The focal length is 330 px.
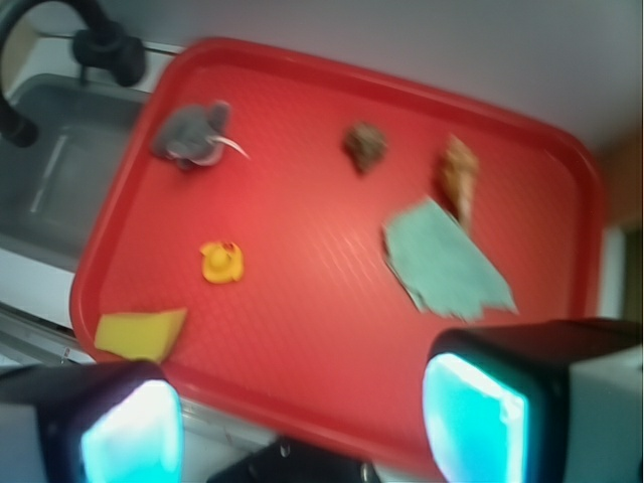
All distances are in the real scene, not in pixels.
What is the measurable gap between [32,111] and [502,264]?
1.511ft

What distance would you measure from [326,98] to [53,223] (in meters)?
0.271

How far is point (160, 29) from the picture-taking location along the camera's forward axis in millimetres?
306

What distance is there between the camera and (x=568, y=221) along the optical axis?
27.0cm

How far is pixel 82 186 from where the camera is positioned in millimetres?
293

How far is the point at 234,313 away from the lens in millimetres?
259

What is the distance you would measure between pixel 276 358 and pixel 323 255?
0.289ft

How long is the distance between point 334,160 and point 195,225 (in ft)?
0.420

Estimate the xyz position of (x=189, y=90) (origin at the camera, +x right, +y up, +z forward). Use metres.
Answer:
(-0.107, 0.145, 0.300)

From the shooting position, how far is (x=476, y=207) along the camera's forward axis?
0.892 ft

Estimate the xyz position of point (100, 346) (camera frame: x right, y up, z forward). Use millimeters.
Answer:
(-153, -75, 239)

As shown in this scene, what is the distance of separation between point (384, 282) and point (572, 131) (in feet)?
0.714

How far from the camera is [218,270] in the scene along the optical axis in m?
0.252

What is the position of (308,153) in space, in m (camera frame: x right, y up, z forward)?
(0.002, 0.079, 0.282)

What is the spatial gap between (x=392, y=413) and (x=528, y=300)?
141 mm

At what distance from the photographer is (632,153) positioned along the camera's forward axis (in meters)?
0.243

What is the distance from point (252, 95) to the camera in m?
0.294

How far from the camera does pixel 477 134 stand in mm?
283
